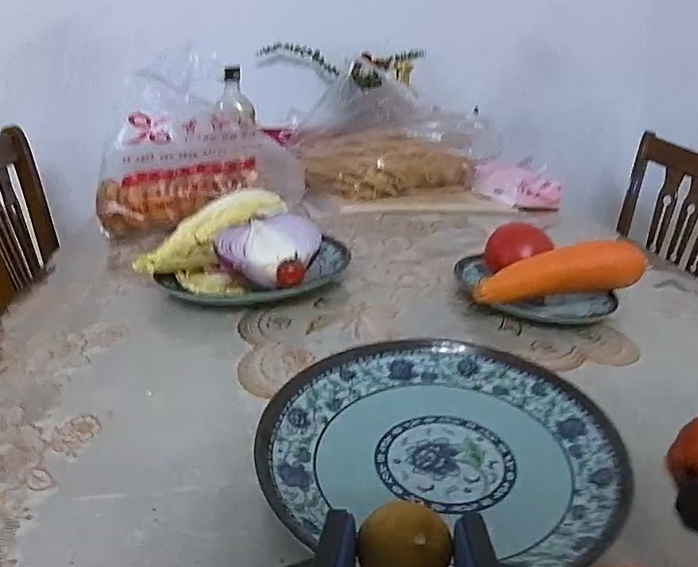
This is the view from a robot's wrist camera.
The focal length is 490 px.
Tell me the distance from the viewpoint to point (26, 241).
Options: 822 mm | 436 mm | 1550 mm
822 mm
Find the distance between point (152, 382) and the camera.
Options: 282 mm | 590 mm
282 mm
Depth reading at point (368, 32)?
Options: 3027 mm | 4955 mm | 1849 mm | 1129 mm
1129 mm
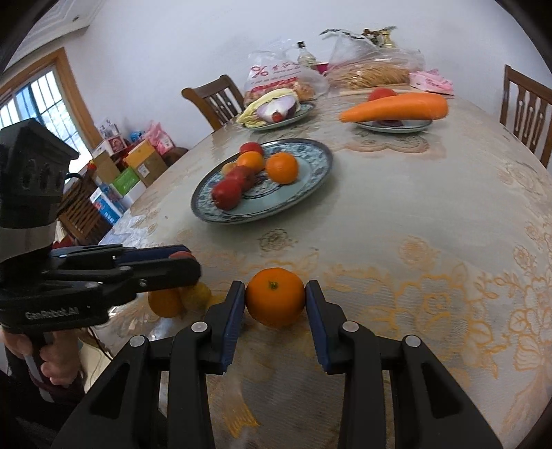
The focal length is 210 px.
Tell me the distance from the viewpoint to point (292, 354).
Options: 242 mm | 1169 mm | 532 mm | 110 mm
110 mm
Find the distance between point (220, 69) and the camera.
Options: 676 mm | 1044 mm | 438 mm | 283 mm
1044 mm
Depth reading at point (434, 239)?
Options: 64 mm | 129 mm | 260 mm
129 mm
